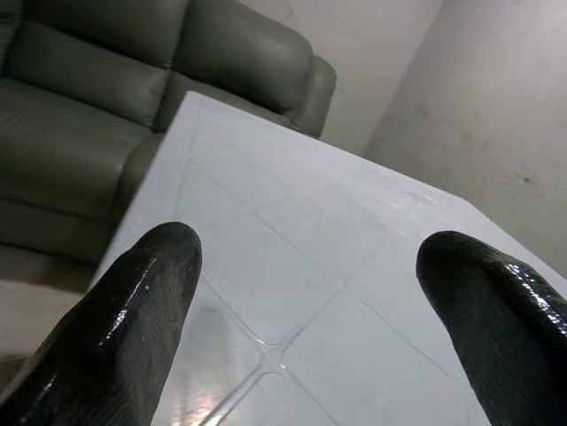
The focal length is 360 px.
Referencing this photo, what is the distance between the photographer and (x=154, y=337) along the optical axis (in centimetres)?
7.1

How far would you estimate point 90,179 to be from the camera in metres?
0.890

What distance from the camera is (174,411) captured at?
14.5 centimetres

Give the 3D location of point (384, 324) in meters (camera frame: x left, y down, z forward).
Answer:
(-0.072, 0.084, 0.272)

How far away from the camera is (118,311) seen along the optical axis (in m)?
0.062

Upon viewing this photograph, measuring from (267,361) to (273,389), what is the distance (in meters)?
0.017

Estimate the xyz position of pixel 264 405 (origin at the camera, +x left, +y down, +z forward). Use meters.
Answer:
(0.012, 0.089, 0.166)

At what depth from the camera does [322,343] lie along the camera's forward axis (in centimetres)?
22.2

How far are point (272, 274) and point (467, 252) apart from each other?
0.641ft

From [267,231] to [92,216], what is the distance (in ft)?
2.576

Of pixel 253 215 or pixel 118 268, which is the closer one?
pixel 118 268

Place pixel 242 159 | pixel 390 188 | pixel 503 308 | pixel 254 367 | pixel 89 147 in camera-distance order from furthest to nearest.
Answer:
pixel 89 147 → pixel 390 188 → pixel 242 159 → pixel 254 367 → pixel 503 308

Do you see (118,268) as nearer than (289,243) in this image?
Yes

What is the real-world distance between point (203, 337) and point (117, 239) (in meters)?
0.098

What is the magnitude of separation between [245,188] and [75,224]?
763 millimetres

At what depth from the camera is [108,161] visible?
2.996 feet

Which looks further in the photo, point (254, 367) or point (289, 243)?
point (289, 243)

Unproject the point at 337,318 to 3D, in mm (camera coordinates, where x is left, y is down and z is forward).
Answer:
(-34, 74, 254)

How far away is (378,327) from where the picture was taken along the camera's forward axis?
10.48 inches

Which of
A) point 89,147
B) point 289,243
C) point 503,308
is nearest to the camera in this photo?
point 503,308

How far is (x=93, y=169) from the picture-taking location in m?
0.893

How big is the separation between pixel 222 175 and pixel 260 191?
4.6cm

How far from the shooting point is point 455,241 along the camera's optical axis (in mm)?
91
